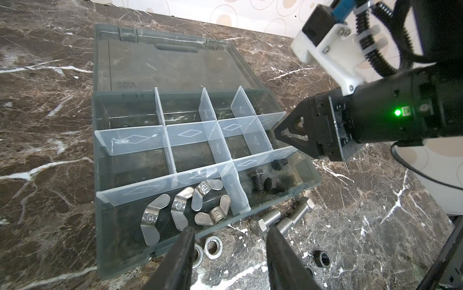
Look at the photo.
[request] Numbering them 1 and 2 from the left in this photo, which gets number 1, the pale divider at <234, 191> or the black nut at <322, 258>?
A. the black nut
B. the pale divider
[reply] B.
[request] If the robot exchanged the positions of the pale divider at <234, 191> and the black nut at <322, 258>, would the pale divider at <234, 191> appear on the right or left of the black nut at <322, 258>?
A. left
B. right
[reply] B.
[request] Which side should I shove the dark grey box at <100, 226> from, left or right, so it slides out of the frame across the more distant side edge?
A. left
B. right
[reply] A.
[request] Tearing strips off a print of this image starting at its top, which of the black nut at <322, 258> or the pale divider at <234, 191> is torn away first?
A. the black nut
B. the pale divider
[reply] B.
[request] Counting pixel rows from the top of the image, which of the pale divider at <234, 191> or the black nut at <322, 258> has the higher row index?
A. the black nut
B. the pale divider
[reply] A.
